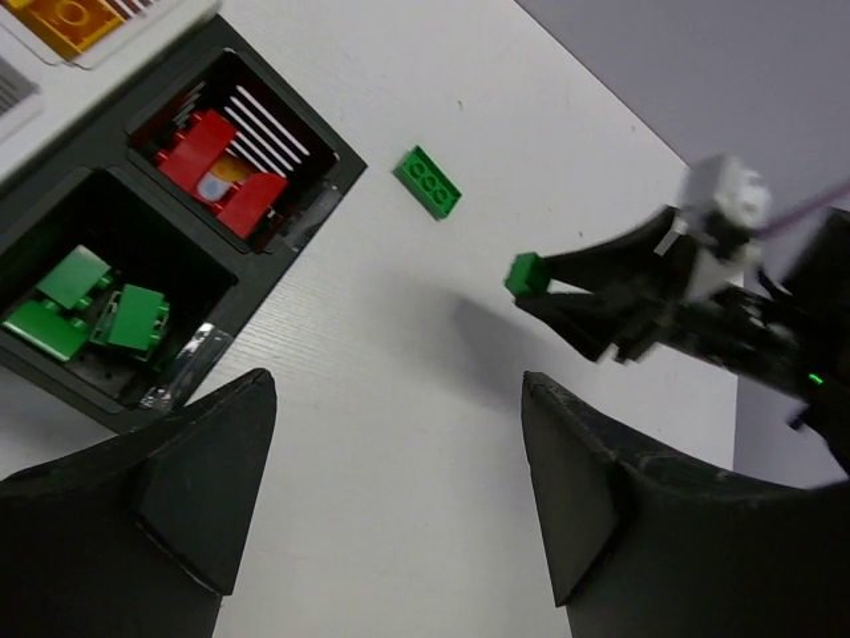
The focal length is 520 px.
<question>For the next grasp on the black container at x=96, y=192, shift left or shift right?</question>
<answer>left</answer>
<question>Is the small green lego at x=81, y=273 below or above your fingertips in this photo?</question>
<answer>Above</answer>
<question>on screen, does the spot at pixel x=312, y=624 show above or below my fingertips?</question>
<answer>Below</answer>
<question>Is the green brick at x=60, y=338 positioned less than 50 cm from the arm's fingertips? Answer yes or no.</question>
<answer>Yes</answer>
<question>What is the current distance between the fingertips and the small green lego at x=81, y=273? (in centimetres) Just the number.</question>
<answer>21.9</answer>
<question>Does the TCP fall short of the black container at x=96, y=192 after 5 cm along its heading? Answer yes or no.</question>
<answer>Yes</answer>
